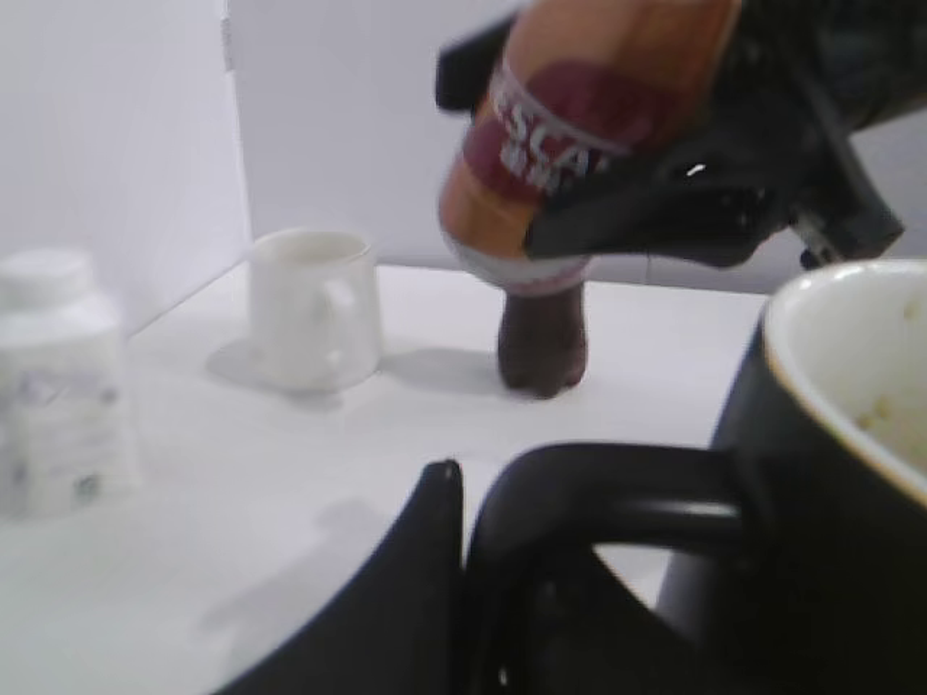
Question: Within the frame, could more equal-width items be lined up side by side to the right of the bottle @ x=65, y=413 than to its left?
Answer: yes

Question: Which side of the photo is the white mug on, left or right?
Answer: left

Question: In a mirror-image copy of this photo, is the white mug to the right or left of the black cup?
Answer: right

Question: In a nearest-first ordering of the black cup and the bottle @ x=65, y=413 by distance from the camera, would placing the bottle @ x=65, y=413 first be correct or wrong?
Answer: wrong

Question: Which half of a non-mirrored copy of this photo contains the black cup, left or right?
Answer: right

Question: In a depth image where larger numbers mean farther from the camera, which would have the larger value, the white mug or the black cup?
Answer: the white mug

